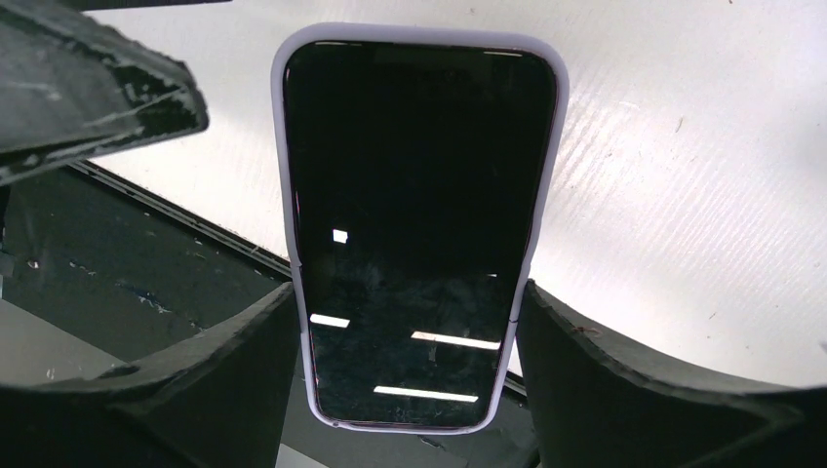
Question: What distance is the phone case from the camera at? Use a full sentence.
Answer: Judging by eye, the phone case is 107 mm from the camera.

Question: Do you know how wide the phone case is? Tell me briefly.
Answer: The phone case has a width of 80 mm.

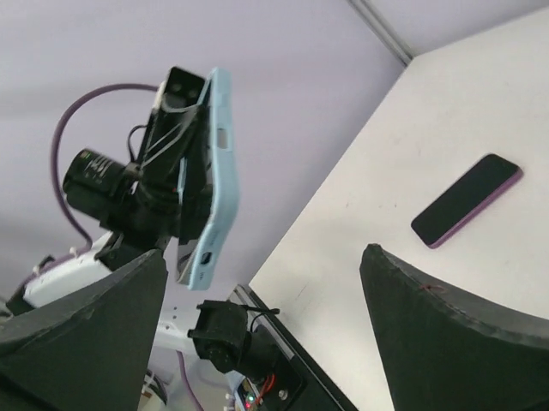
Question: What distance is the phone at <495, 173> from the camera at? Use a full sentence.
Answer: Judging by eye, the phone at <495, 173> is 475 mm from the camera.

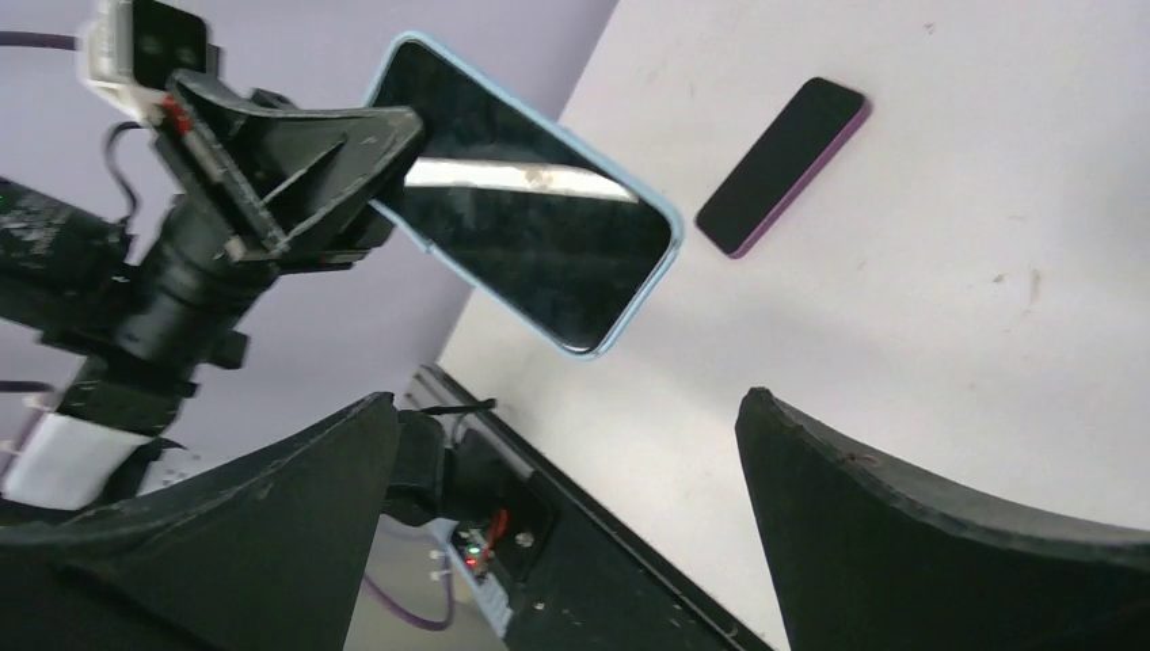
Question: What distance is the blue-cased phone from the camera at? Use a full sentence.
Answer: Judging by eye, the blue-cased phone is 239 mm from the camera.

